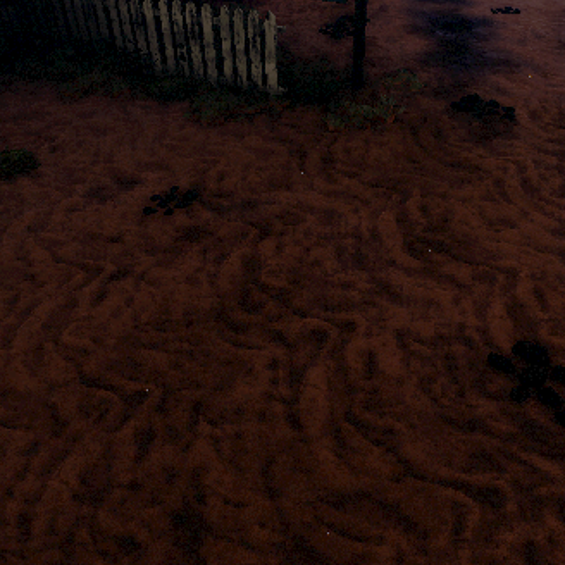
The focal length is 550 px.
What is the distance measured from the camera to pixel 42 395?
3281 mm

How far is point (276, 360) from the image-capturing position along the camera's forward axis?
3430mm

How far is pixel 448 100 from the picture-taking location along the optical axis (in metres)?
7.01

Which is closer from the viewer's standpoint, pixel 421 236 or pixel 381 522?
pixel 381 522

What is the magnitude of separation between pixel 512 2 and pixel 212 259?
10639 millimetres

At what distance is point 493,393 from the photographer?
316cm

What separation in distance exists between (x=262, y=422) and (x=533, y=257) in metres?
2.57

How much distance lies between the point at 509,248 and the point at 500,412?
1.73 m

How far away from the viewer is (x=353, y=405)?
10.2ft

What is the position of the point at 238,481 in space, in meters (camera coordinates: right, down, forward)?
(-0.22, 1.00, 2.77)

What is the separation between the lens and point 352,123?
20.9 feet

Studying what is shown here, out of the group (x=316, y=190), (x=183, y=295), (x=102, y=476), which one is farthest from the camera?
(x=316, y=190)

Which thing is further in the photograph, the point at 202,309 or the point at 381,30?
the point at 381,30

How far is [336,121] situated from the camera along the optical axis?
628 centimetres

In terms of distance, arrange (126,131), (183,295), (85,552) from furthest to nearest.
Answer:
(126,131), (183,295), (85,552)

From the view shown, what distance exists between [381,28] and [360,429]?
8750 millimetres

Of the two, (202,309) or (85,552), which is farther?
(202,309)

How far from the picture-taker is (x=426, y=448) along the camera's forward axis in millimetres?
2870

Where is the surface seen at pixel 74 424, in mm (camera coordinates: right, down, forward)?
(-1139, 789, 3081)

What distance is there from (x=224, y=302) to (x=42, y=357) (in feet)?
3.98

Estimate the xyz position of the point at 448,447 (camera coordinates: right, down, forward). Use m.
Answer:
(0.89, 0.88, 2.88)

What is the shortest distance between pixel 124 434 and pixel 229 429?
1.84 ft

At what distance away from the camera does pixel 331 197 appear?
511cm
